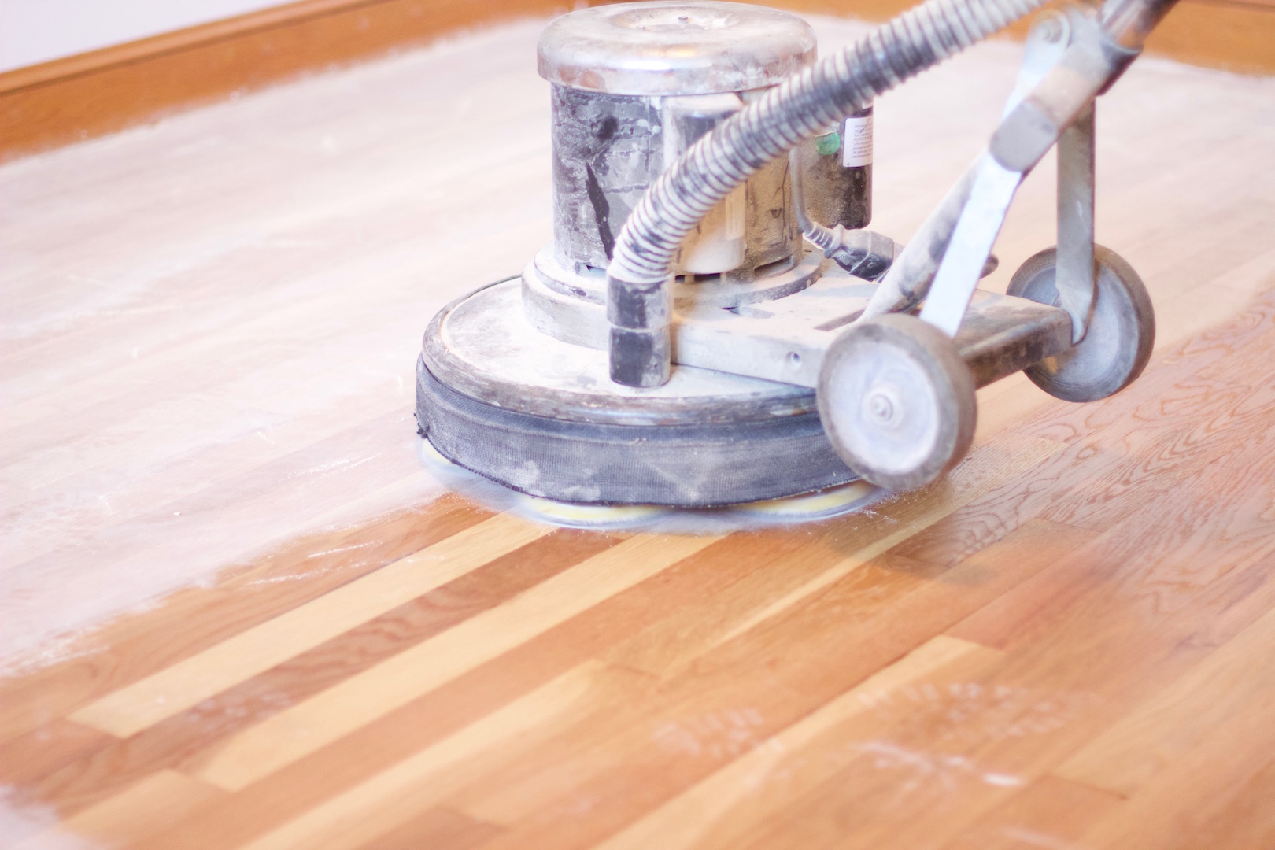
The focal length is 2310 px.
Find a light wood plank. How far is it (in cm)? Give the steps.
Position in the image: (439, 662)
Edge pixels: (201, 776), (715, 539)
Apparent span = sqrt((715 - 201)^2 + (776 - 539)^2) = 566 px
Physical span: about 48.7 cm
Depth = focal length * physical span / apparent span = 2310 * 48.7 / 566 = 198.8 cm
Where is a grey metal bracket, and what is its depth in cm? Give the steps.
Position in the image: (1077, 222)
Edge pixels: (1075, 341), (1077, 115)
Apparent span = sqrt((1077 - 1075)^2 + (341 - 115)^2) = 226 px
Physical span: about 21.3 cm
Depth = focal length * physical span / apparent span = 2310 * 21.3 / 226 = 217.7 cm
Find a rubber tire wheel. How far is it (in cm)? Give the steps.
Position in the image: (896, 401)
Edge pixels: (869, 320), (927, 483)
Apparent span = sqrt((927 - 869)^2 + (483 - 320)^2) = 173 px
Physical span: about 15.1 cm
Depth = focal length * physical span / apparent span = 2310 * 15.1 / 173 = 201.6 cm
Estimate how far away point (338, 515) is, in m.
2.274
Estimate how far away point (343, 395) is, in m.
2.581
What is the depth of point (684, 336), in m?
2.194
